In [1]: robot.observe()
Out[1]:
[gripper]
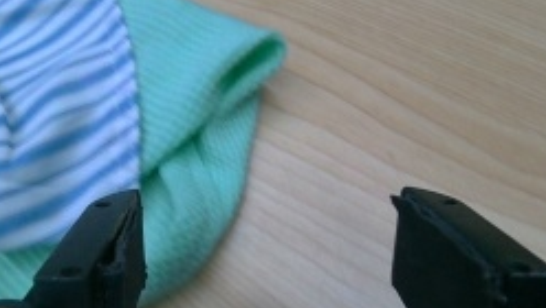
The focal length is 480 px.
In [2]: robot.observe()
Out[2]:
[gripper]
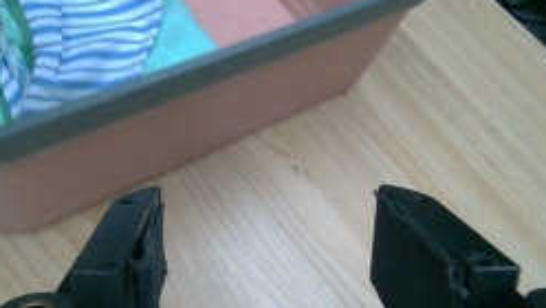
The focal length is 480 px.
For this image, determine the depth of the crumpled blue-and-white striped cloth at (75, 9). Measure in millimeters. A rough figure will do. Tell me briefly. Somewhere near 255 millimetres.
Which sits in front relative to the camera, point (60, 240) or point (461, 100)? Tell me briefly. Closer: point (60, 240)
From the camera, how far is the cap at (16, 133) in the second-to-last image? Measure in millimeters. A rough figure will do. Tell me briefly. Roughly 136 millimetres from the viewpoint.
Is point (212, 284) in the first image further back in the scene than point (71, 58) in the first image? No
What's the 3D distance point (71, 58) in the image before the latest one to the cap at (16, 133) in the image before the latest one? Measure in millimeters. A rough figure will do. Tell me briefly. About 36 millimetres.
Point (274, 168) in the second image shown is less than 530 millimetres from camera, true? Yes
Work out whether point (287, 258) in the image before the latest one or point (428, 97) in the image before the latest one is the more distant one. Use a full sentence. Point (428, 97) in the image before the latest one is deeper.
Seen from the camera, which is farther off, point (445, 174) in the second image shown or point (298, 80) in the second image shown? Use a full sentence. The more distant is point (445, 174) in the second image shown.
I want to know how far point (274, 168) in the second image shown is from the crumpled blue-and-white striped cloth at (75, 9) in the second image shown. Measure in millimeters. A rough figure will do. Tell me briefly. Somewhere around 138 millimetres.
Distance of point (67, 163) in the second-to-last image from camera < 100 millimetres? No
